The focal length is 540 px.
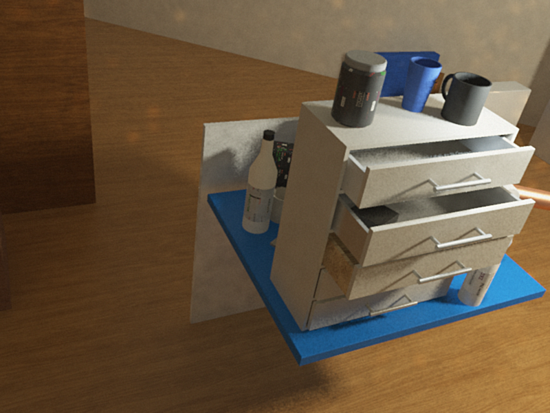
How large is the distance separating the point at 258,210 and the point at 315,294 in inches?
14.38

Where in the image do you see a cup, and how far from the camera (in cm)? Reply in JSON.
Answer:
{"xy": [419, 82], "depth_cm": 108.8}

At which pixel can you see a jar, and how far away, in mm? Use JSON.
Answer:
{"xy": [358, 89], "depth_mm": 977}

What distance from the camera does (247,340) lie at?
1979mm

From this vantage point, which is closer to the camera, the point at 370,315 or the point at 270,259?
the point at 370,315

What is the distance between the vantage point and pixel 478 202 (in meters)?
1.234

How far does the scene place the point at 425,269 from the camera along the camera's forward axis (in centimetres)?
110.1

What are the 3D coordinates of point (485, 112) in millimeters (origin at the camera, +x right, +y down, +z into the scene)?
(468, -208, 1188)

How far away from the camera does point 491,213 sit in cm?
106.4

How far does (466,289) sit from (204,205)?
2.683 feet

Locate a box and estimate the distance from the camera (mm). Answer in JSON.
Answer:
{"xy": [376, 215], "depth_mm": 1093}

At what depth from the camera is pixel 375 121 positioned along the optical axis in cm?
106.6

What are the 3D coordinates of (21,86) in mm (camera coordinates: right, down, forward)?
(-986, -467, 2082)

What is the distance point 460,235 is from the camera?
106.5 centimetres

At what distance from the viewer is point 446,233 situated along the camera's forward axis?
104.0 centimetres

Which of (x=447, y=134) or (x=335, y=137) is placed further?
(x=447, y=134)

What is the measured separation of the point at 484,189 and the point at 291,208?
0.440 meters

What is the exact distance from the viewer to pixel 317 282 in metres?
1.161

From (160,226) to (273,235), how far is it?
107.4cm

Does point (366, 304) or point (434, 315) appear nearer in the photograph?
point (366, 304)

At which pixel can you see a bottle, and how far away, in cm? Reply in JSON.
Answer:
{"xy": [260, 188], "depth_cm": 142.1}
